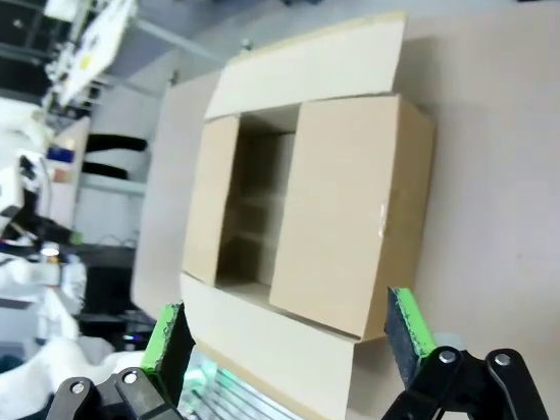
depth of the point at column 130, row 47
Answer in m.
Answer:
4.16
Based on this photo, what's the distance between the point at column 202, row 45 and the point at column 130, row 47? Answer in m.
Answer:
2.06
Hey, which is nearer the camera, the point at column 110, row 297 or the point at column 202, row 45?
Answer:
point at column 110, row 297
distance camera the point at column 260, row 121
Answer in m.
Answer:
0.55
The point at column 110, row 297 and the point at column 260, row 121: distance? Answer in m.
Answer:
1.69
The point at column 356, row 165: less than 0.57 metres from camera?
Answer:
Yep
